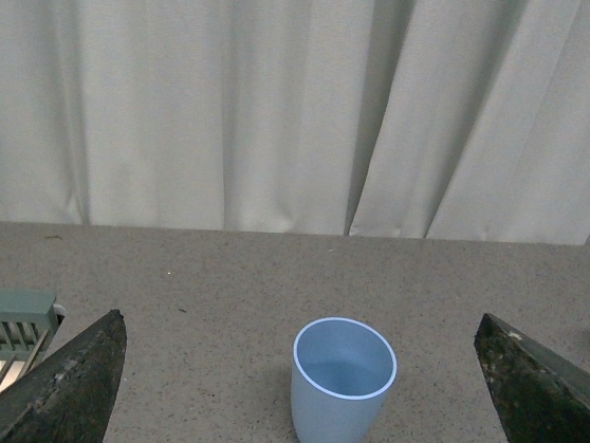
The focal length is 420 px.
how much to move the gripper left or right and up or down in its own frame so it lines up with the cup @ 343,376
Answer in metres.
It's 0.066m right and 0.218m down.
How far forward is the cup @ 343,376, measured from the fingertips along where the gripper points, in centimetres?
About 19.1cm, forward only.
